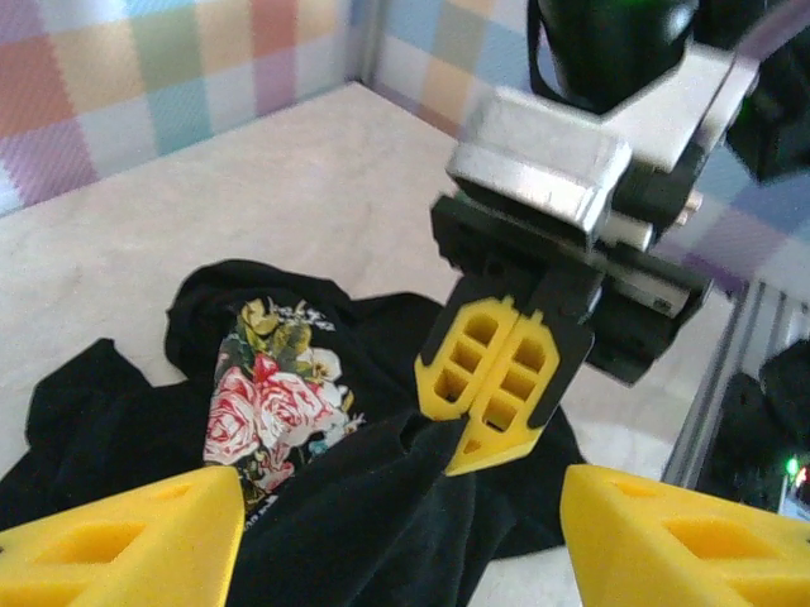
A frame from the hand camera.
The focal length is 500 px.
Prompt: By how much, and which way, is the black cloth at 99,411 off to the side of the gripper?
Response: 22.8 cm to the left

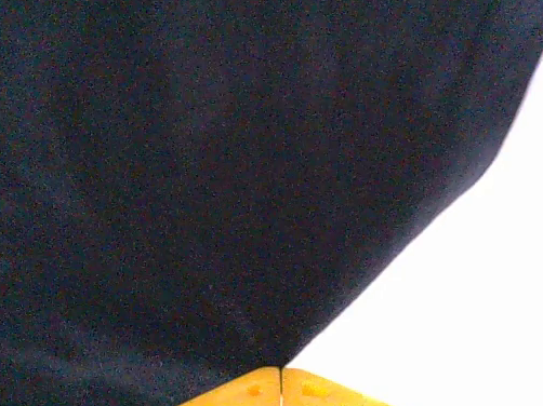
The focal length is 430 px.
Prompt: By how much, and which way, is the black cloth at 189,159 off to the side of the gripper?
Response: 2.6 cm to the left

